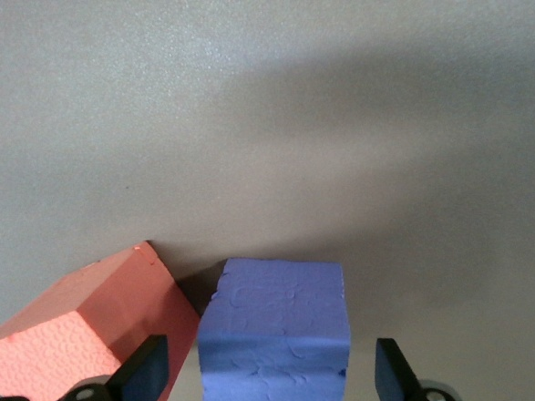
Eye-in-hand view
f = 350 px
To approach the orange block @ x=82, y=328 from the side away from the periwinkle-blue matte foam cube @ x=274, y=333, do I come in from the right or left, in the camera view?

Left

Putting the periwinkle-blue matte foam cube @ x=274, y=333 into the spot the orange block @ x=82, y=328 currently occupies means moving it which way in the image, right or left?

Left

